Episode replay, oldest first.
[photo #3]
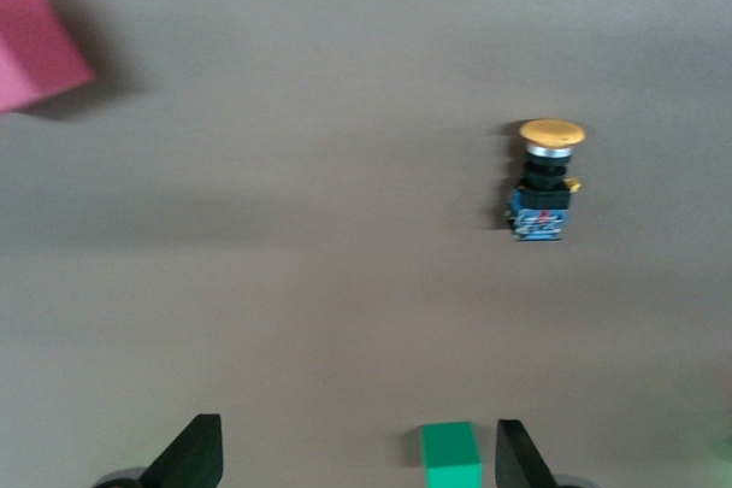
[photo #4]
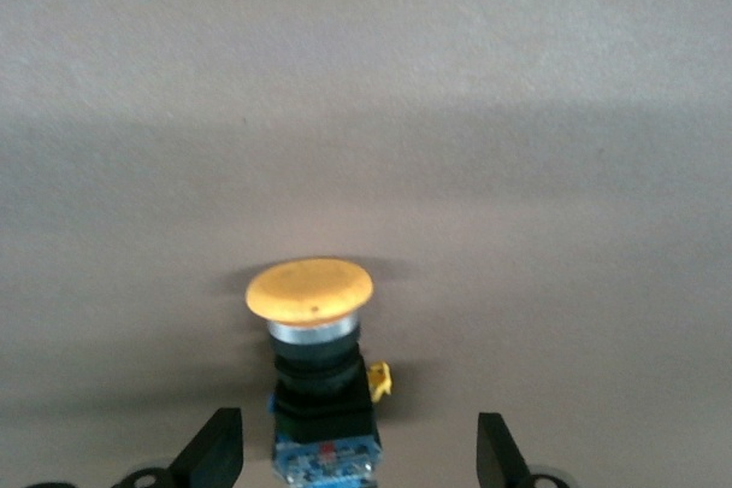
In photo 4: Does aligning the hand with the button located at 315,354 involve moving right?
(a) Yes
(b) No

b

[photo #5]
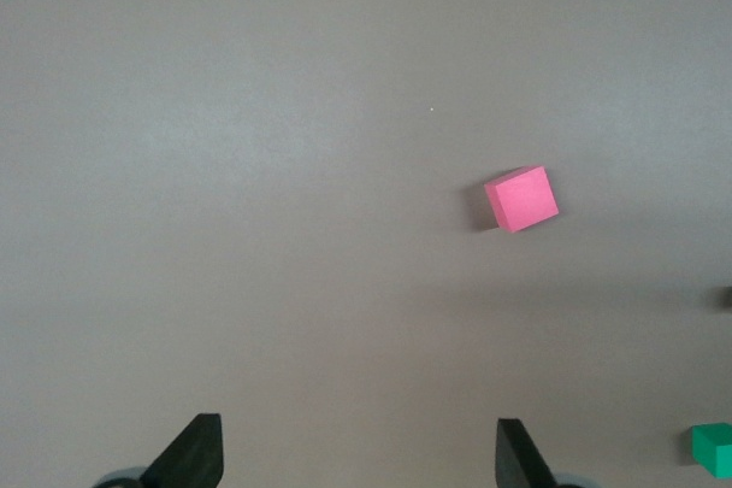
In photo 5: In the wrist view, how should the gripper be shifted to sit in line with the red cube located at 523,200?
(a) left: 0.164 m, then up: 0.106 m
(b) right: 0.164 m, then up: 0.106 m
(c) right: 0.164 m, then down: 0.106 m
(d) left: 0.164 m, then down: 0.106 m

b

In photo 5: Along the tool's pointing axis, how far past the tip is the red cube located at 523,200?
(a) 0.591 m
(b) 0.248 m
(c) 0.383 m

c

